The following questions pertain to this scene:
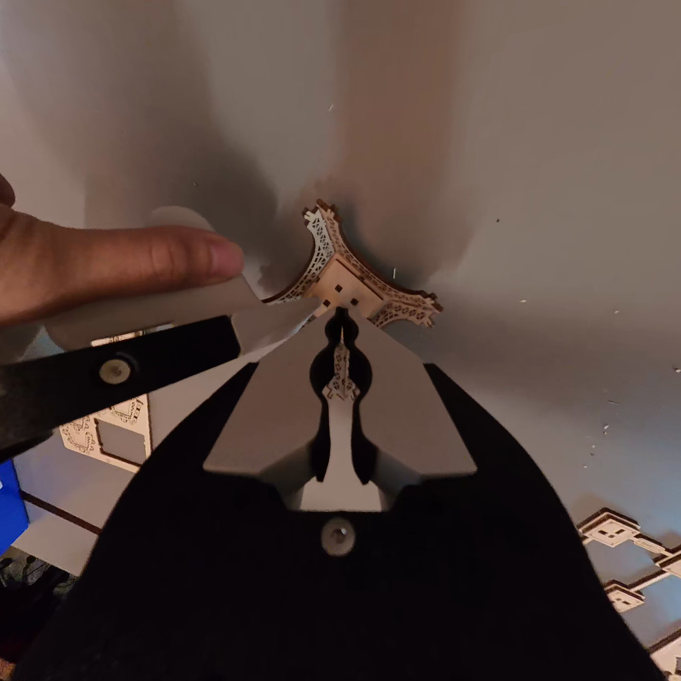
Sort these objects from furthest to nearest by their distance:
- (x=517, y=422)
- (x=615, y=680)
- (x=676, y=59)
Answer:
(x=517, y=422) → (x=676, y=59) → (x=615, y=680)

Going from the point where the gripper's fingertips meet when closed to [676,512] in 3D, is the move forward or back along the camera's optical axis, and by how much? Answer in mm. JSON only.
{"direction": "forward", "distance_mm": 29}

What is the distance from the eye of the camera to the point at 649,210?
0.393ft

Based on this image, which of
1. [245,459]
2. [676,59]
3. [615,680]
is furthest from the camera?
[676,59]

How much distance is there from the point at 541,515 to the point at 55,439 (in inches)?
15.22

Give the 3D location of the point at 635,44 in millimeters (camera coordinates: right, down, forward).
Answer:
(104, -104, 101)

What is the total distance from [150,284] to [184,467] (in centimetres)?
5.4

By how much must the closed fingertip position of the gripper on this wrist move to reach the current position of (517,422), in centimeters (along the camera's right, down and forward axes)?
(10.9, 6.5, 2.3)

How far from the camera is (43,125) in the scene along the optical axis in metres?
0.150

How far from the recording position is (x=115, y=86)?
5.36 inches

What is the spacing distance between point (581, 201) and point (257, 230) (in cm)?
15.2

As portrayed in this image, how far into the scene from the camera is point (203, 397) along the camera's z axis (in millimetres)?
216

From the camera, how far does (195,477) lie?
0.063 m

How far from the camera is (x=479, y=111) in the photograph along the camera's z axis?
116 mm

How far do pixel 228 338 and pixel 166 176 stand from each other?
115 millimetres

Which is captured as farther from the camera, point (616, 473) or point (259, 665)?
point (616, 473)

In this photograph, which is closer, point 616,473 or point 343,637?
point 343,637

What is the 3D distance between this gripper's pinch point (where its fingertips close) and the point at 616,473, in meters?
0.199

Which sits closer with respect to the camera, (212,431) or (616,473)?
(212,431)

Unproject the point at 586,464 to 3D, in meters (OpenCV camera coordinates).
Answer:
(0.154, 0.077, 0.179)

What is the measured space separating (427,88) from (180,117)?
0.114 metres

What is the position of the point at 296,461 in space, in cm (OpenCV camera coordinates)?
(-1.0, 2.9, 6.8)

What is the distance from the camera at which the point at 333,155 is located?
0.435 feet

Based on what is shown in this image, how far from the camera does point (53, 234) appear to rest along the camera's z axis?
0.222 feet

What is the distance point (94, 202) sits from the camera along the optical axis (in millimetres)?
163

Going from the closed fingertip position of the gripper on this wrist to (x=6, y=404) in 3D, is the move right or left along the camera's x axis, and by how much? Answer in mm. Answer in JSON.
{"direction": "left", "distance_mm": 64}

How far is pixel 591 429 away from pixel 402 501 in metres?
0.176
